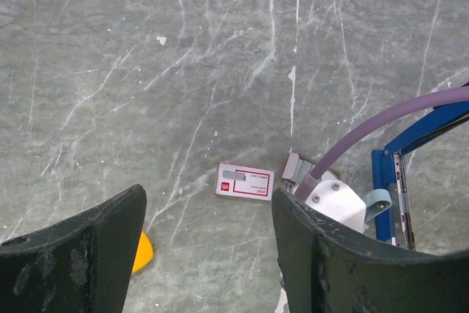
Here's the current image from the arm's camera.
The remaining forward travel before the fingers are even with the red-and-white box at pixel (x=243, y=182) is 11.0 cm.
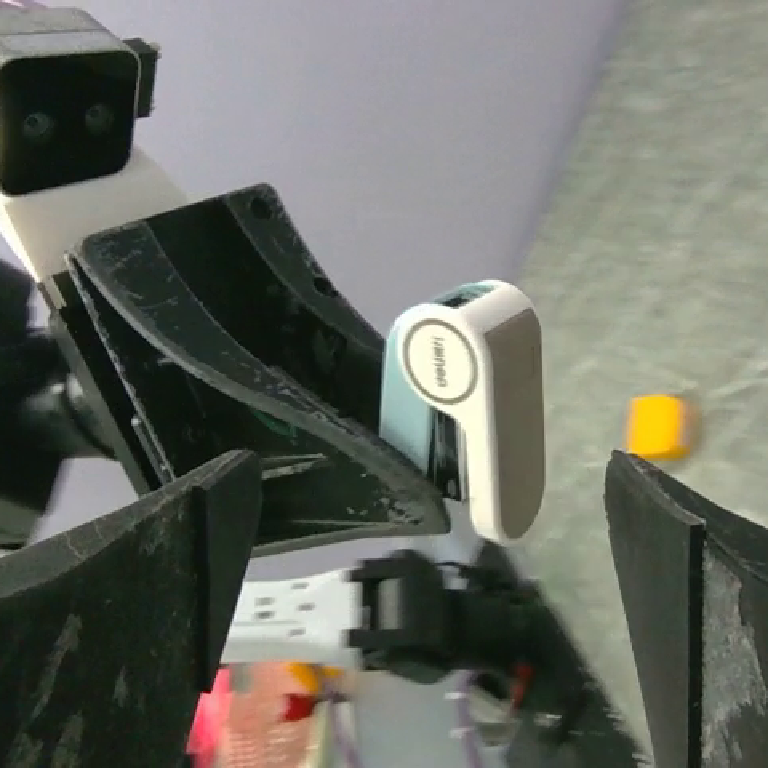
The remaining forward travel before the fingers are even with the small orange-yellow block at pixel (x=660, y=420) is 20.2 cm.
